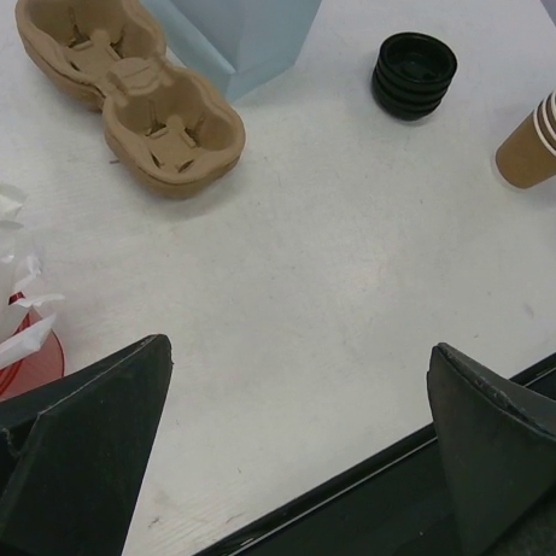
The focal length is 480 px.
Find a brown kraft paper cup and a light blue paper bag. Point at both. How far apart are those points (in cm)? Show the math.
Brown kraft paper cup: pixel (526, 163), depth ≈ 55.7 cm
Light blue paper bag: pixel (239, 42), depth ≈ 41.8 cm
Offset in the image plane ≈ 32.5 cm
Depth offset = 55.7 − 41.8 = 13.9 cm
Distance = √(offset in the image plane² + depth offset²) = √(32.5² + 13.9²) = 35.3 cm
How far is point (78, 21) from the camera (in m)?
0.423
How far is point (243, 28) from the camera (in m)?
0.403
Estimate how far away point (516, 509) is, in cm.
8.3
